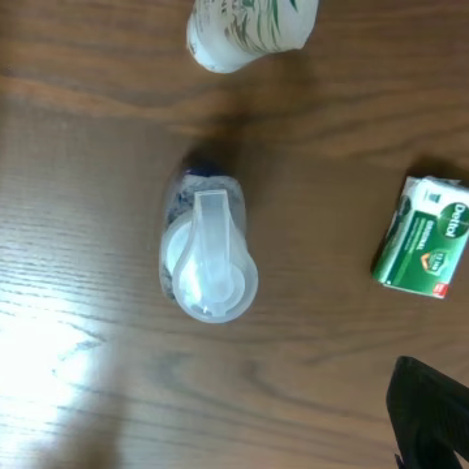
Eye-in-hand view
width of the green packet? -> About 5.6 cm.
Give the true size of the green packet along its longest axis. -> About 8.8 cm.
